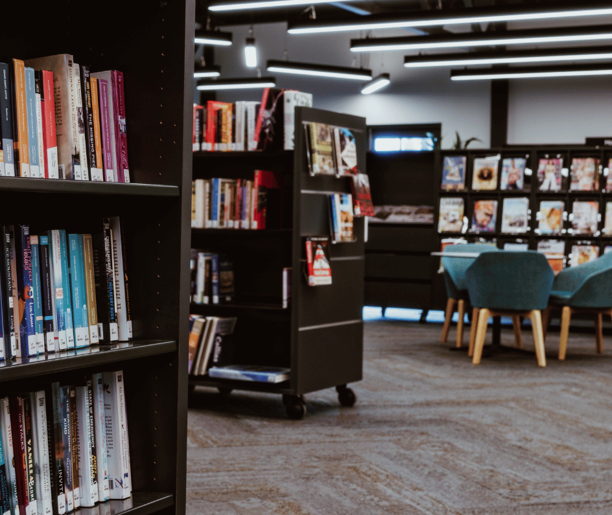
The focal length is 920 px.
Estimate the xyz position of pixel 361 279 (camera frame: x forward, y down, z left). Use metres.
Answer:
(5.59, 0.13, -0.34)

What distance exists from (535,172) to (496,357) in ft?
8.90

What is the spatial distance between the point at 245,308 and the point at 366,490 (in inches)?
62.7

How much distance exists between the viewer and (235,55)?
559 inches

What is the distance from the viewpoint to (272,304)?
17.2 feet

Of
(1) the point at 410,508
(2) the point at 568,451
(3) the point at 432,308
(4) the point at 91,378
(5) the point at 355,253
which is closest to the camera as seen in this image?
(4) the point at 91,378

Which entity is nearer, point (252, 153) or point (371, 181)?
point (252, 153)

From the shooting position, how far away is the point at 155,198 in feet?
6.63

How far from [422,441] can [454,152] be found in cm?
570

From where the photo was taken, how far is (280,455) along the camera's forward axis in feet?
14.5

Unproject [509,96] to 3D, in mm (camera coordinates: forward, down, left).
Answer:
(11932, -2093, -2644)

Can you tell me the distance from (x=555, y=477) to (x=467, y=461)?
43 cm

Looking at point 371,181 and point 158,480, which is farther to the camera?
point 371,181

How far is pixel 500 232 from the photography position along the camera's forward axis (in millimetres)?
9728

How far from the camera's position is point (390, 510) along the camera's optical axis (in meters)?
3.68

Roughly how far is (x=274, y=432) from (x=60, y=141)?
3265 mm

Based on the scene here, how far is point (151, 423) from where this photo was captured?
2045mm

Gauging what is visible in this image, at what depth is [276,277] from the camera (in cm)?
536

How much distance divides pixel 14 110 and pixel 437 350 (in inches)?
259

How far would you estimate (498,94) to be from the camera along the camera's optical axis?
11.9 m

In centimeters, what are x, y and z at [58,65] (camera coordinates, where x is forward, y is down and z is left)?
(184, -39, 50)

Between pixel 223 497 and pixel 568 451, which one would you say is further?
pixel 568 451

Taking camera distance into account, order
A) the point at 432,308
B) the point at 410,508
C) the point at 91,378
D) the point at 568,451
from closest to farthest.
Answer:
the point at 91,378 < the point at 410,508 < the point at 568,451 < the point at 432,308
